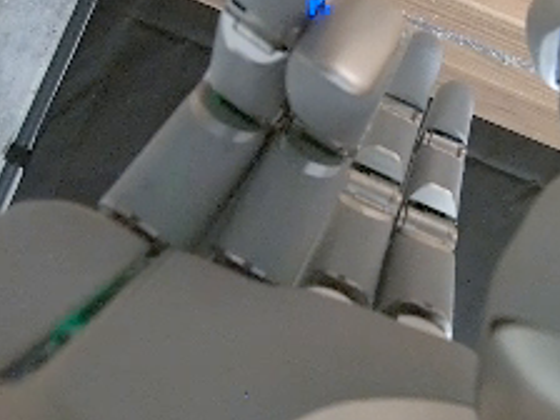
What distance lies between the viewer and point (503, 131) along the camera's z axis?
0.68 metres

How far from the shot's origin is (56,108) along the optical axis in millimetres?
822

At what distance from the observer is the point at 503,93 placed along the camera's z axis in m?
0.55

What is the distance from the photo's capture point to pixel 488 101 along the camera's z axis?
0.60m

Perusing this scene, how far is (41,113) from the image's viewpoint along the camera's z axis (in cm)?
82.4

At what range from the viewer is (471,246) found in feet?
2.27

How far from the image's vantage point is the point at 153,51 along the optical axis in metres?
0.78
